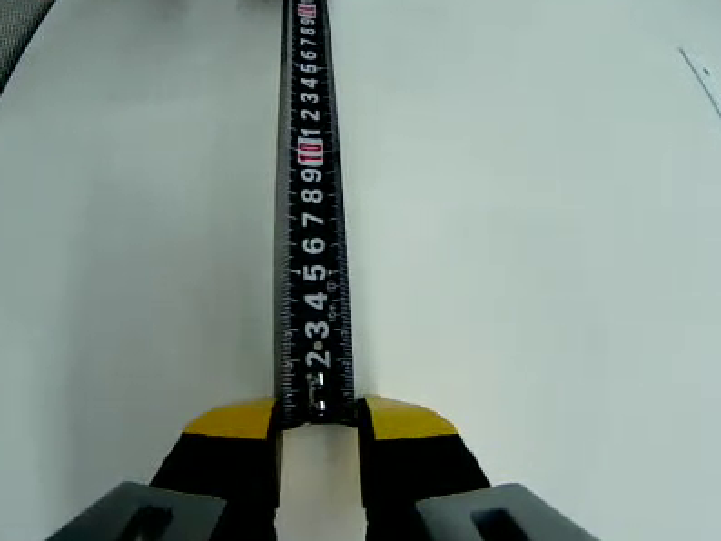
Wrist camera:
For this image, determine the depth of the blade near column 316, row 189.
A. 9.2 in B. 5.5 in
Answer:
B
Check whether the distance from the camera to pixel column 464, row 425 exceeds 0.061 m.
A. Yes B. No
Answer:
A
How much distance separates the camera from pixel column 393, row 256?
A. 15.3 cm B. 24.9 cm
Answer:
A
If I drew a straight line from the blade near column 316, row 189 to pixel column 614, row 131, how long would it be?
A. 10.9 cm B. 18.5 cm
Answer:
B
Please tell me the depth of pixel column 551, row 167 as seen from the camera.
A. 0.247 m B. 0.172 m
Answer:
B
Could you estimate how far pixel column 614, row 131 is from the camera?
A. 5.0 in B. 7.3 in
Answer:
B
